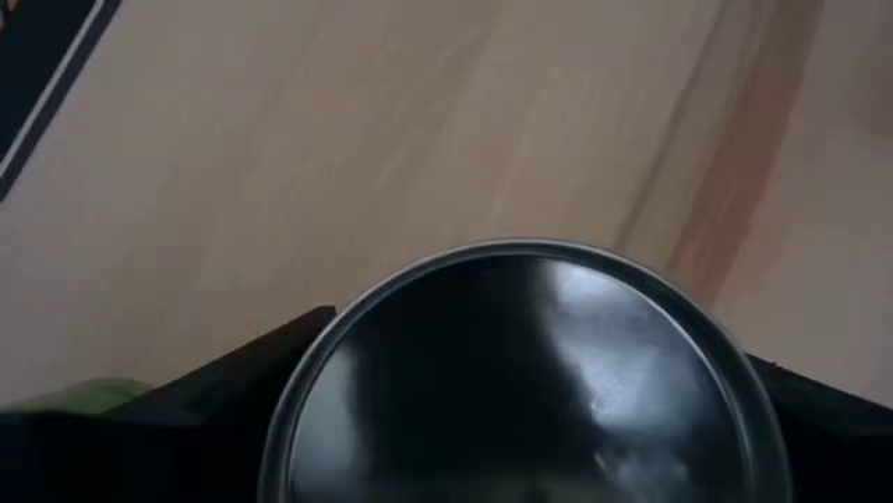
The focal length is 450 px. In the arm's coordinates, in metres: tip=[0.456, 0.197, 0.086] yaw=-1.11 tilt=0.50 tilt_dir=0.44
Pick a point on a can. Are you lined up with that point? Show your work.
Can: pixel (523, 377)
Spot straight below the gripper: (491, 334)
Gap right in the picture ≈ 0.001 m
Gap up in the picture ≈ -0.006 m
Picture right, in the arm's axes = (cos(yaw), sin(yaw)) = (cos(-1.11), sin(-1.11)) = (0.445, -0.896)
Picture up, in the arm's axes = (-sin(yaw), cos(yaw)) = (0.896, 0.445)
Move = gap right × picture right + gap up × picture up = 0.001 × (0.445, -0.896) + (-0.006) × (0.896, 0.445) = (-0.005, -0.004) m
Target = tip + move = (0.456, 0.197) + (-0.005, -0.004) = (0.451, 0.193) m
Distance to move = √((-0.005)² + (-0.004)²) = 0.006 m
Lined up (within 0.02 m)? 0.006 < 0.02, so yes
